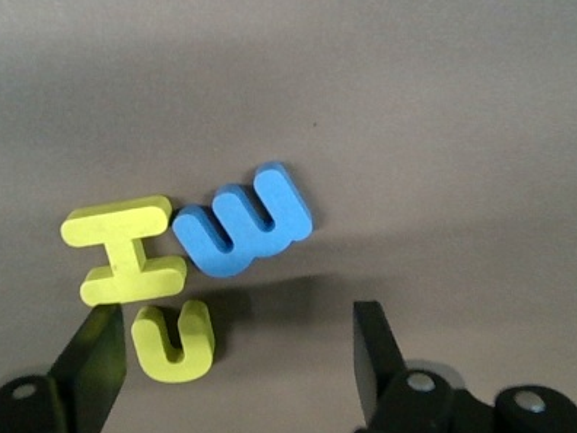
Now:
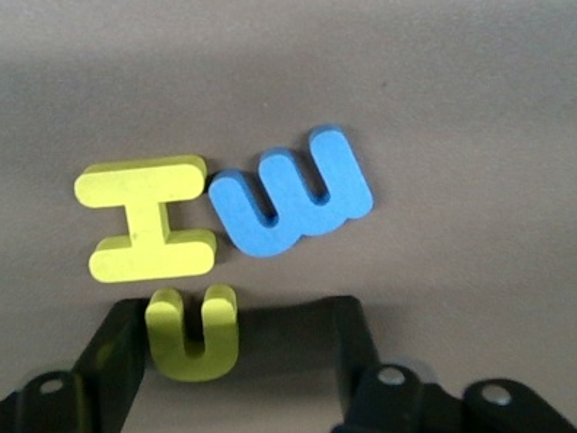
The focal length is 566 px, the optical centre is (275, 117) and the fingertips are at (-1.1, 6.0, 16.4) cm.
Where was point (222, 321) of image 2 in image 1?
[197, 334]
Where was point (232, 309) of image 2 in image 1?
[205, 324]
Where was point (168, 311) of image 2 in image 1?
[149, 327]
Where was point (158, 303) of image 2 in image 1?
[140, 321]
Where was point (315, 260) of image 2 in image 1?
[271, 275]
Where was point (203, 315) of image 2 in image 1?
[179, 328]
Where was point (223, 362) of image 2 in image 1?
[201, 365]
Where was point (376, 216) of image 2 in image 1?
[318, 236]
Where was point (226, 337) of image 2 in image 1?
[202, 347]
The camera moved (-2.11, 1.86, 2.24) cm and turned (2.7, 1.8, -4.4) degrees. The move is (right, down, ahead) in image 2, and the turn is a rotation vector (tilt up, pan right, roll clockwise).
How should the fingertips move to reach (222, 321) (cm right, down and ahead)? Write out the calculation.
Match in image 1: (197, 334)
Lens distortion: small
Without the rotation = (197, 334) rotated by (-2.7, -1.8, 4.4) degrees = (159, 359)
Parallax in x = 159 - 222 = -63 px
Pixels from centre = 159 - 275 = -116 px
Depth = (focal length * move right - pixels from centre * move ahead) / parallax = (566 * (-2.11) - (-116) * 2.24) / (-63) = (-1194.26 - (-259.84)) / (-63) = -934.42 / (-63) = 14.8 cm
Right of the camera = (x - centre x) * depth / focal length = (222 - 275) * 14.8 / 566 = -1.4 cm
Down from the camera = (y - centre y) * depth / focal length = (321 - 117) * 14.8 / 566 = 5.3 cm
Offset = (right, down, depth) - fingertips = (-1.4, 5.3, 14.8) - (-1.1, 6.0, 16.4) = (-0.3, -0.7, -1.6) cm
Between the fingers? yes
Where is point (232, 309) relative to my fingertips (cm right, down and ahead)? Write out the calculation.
Match in image 1: (205, 324)
Lens distortion: small
Without the rotation = (205, 324) rotated by (-2.7, -1.8, 4.4) degrees = (168, 349)
Parallax in x = 168 - 232 = -64 px
Pixels from centre = 168 - 275 = -107 px
Depth = (focal length * move right - pixels from centre * move ahead) / parallax = (566 * (-2.11) - (-107) * 2.24) / (-64) = (-1194.26 - (-239.68)) / (-64) = -954.58 / (-64) = 14.9 cm
Right of the camera = (x - centre x) * depth / focal length = (232 - 275) * 14.9 / 566 = -1.1 cm
Down from the camera = (y - centre y) * depth / focal length = (309 - 117) * 14.9 / 566 = 5.1 cm
Offset = (right, down, depth) - fingertips = (-1.1, 5.1, 14.9) - (-1.1, 6.0, 16.4) = (0.0, -0.9, -1.5) cm
Between the fingers? maybe
